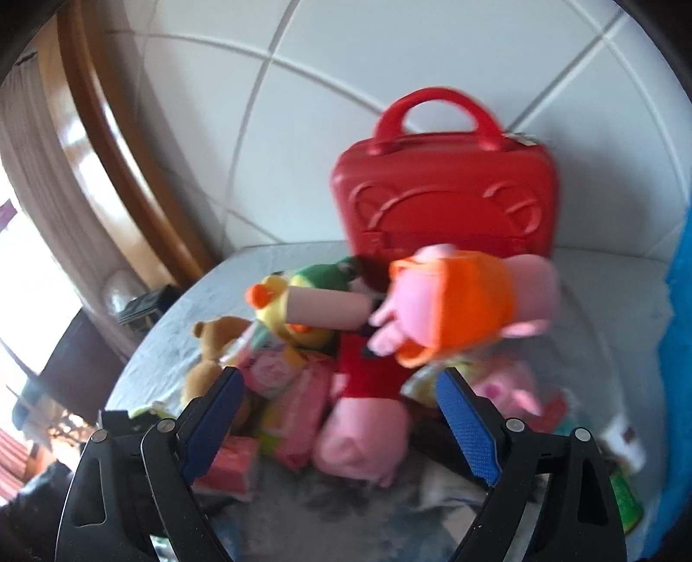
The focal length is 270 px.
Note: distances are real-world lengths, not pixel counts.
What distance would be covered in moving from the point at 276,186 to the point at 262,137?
0.398ft

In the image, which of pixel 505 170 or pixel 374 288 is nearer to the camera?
pixel 505 170

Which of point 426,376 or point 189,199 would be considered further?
point 189,199

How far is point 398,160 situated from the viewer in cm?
26.7

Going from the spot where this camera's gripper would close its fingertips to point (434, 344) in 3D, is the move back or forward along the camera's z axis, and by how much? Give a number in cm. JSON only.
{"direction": "forward", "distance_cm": 6.2}

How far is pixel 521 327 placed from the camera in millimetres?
177

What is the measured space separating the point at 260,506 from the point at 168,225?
0.71 m

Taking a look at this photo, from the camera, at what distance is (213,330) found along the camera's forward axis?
339mm

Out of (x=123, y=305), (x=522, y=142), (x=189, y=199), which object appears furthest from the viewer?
(x=123, y=305)

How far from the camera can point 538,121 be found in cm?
26.7

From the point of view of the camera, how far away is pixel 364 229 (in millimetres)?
341

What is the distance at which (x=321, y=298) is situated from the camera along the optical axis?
12.05 inches

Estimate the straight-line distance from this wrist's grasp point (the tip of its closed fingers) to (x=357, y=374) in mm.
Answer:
148

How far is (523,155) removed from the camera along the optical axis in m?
0.20

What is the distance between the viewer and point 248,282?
1.992 feet

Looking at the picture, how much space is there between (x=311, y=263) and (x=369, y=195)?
30.2cm

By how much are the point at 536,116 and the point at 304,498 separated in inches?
24.98

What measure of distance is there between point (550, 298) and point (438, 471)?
7.98 inches

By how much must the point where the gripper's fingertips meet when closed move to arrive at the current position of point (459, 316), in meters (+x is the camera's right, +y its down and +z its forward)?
(0.084, -0.021, 0.050)

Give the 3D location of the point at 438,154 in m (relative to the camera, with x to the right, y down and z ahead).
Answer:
(0.106, -0.153, 0.247)

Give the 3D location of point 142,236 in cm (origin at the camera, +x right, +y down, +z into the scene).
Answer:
(-60.8, -18.0, 63.5)

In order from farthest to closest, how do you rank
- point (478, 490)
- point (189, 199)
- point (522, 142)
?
point (189, 199) → point (522, 142) → point (478, 490)

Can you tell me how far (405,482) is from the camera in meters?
0.24

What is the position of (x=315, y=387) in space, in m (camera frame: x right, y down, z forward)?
(-0.030, 0.108, 0.297)

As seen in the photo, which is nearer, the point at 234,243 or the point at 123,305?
the point at 234,243

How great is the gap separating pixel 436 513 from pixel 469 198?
340 mm

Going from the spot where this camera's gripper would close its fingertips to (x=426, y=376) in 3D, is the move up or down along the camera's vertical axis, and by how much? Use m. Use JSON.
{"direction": "down", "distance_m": 0.039}
